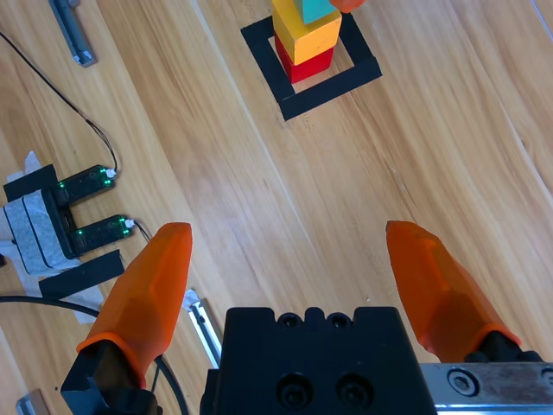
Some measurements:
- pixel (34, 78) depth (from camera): 34.0 centimeters.
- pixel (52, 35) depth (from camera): 33.9 centimeters.
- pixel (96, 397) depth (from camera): 7.4 centimeters.
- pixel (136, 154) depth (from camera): 33.2 centimeters.
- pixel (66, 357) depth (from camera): 33.0 centimeters.
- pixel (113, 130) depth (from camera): 33.3 centimeters.
